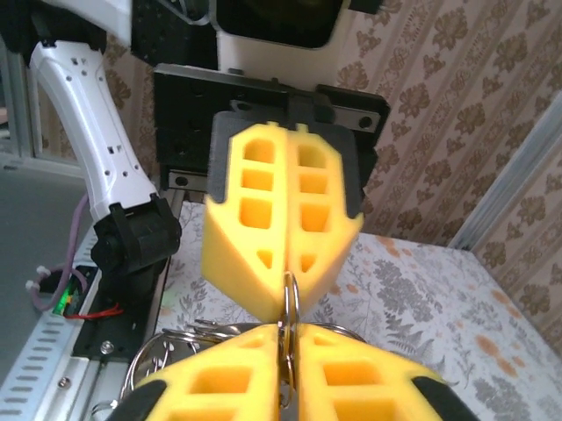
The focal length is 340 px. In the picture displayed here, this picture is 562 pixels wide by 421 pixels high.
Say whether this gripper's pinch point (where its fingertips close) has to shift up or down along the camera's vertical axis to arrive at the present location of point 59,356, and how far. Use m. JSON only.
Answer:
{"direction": "down", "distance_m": 0.125}

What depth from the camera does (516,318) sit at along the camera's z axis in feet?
2.234

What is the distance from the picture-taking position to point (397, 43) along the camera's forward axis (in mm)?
622

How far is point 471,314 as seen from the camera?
65.0 centimetres

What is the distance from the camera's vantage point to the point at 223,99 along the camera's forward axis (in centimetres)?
13.6

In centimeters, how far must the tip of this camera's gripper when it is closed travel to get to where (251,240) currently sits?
2.9

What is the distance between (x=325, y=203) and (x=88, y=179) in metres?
0.349

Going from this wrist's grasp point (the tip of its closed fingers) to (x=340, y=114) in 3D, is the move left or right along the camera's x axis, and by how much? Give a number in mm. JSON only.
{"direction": "right", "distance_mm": 24}

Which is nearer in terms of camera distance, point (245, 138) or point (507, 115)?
point (245, 138)

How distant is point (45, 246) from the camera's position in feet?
1.591

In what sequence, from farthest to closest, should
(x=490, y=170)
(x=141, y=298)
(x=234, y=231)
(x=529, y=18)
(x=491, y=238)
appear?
(x=491, y=238) > (x=490, y=170) > (x=529, y=18) > (x=141, y=298) > (x=234, y=231)

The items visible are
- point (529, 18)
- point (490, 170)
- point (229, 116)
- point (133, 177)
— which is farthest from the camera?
point (490, 170)

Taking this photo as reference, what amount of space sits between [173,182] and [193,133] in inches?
1.30

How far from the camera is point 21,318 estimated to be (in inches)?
15.47

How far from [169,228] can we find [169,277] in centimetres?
14.0

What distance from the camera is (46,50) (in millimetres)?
346

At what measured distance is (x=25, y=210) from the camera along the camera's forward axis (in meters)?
0.527

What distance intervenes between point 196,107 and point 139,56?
0.153 m

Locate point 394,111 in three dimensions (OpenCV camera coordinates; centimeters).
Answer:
(22.7, -20.1, 69.7)

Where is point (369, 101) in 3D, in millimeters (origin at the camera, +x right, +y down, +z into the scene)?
(39, -49, 154)

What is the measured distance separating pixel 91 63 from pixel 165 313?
1.035ft

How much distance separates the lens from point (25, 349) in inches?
14.51

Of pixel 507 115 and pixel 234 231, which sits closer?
pixel 234 231

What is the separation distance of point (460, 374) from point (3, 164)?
0.840 m

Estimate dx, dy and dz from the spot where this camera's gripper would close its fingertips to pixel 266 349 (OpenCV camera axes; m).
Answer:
(-0.005, -0.005, -0.018)

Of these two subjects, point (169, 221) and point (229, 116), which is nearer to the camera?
point (229, 116)

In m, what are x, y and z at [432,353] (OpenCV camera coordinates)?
(0.236, 0.228, 0.538)
